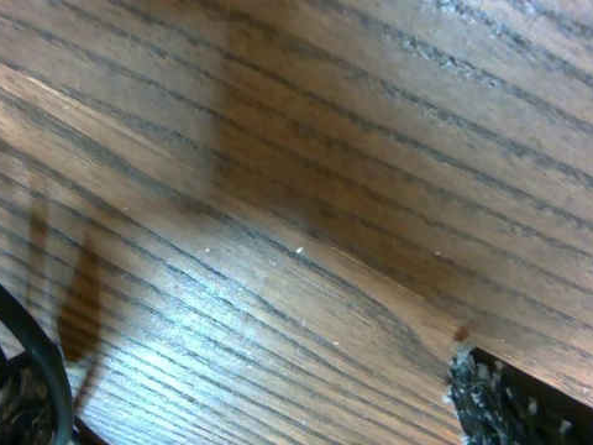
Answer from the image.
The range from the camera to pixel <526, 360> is 0.100 m.
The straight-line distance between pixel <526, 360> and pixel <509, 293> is 0.020 m.
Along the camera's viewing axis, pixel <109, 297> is 0.089 m out.
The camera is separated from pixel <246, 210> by 0.082 m.
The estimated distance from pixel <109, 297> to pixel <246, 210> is 0.039 m.
